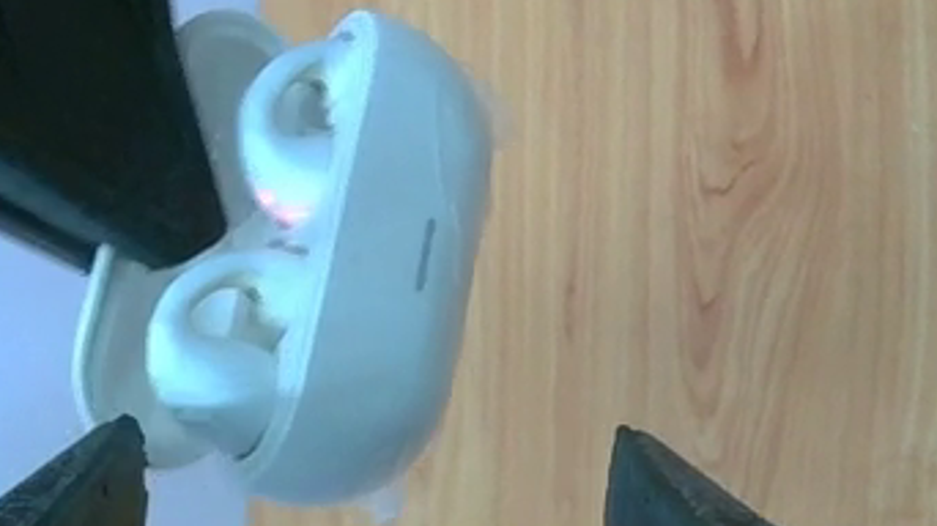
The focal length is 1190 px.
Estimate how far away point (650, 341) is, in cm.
43.9
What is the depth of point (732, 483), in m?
0.406
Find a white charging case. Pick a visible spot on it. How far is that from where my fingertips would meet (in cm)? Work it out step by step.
Where the fingertips would meet: pixel (374, 449), depth ≈ 14.9 cm
White charging case: pixel (272, 352), depth ≈ 14.9 cm
Forward = object depth - fingertip depth = 14.9 - 14.9 = 0.0 cm
Right of the fingertips ≈ -1.3 cm
Down from the fingertips ≈ -1.2 cm
Straight-line distance = sqrt(forward^2 + right^2 + down^2) = sqrt(0.0^2 + (-1.3)^2 + (-1.2)^2) = 1.8 cm
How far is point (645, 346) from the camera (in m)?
0.441
